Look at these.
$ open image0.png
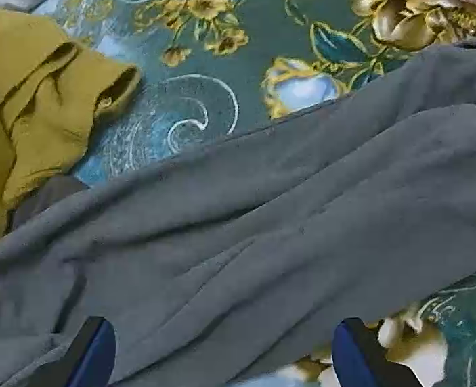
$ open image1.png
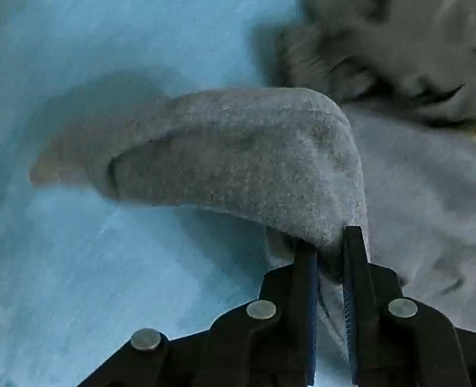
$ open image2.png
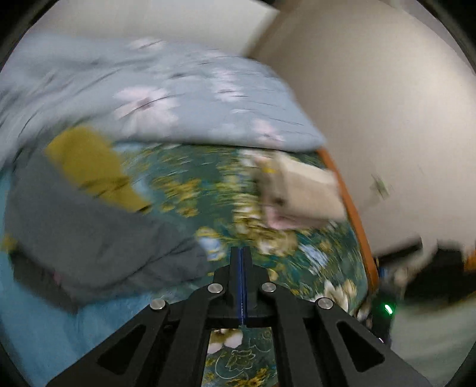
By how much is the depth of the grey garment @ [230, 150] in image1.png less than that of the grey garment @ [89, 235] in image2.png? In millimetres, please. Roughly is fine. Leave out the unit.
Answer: 125
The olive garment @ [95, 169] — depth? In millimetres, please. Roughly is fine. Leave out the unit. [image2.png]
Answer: 288
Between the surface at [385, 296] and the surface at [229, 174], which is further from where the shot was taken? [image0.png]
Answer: surface at [229, 174]
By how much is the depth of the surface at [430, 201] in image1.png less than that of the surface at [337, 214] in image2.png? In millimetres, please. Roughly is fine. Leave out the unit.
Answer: 300
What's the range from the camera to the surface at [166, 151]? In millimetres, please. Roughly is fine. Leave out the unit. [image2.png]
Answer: 465
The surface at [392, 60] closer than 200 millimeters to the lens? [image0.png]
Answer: no
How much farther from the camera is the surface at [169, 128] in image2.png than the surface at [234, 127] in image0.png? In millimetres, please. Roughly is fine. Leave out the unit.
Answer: 89
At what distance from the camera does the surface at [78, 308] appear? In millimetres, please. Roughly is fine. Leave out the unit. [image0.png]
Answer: 363
